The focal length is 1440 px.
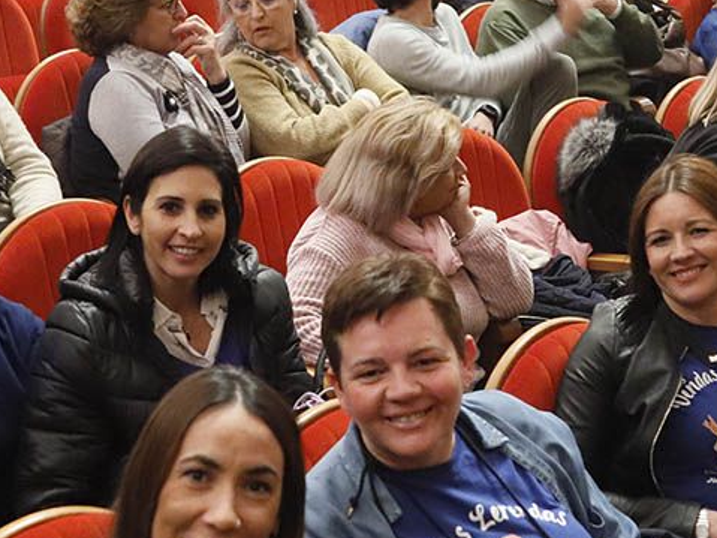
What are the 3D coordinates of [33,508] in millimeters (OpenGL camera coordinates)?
(-469, -347, -2095)

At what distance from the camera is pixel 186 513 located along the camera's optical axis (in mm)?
1467

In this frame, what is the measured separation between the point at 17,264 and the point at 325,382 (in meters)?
0.65

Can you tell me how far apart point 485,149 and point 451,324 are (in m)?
1.63

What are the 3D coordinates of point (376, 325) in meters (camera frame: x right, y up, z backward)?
(0.02, -0.07, -1.76)

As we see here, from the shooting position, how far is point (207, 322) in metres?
2.32

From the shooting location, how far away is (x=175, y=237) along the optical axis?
223cm

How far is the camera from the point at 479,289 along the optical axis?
2827 millimetres

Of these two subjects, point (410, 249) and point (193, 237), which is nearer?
point (193, 237)

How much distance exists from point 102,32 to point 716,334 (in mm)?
1537

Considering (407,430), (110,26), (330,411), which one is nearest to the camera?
(407,430)

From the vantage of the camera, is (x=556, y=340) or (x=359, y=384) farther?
(x=556, y=340)

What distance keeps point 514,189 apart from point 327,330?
1663 millimetres

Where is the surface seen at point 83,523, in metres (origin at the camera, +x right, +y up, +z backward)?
(-0.33, -0.30, -1.72)

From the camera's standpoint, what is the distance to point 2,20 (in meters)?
4.23

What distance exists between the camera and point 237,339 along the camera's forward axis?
2.35 metres

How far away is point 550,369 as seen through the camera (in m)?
2.31

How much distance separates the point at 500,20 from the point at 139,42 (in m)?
1.27

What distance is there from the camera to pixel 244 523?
146 cm

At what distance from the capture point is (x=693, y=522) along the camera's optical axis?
2.11 metres

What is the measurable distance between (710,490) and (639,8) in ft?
8.73

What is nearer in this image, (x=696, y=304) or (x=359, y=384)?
(x=359, y=384)

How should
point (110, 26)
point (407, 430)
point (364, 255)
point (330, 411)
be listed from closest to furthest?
point (407, 430) < point (330, 411) < point (364, 255) < point (110, 26)
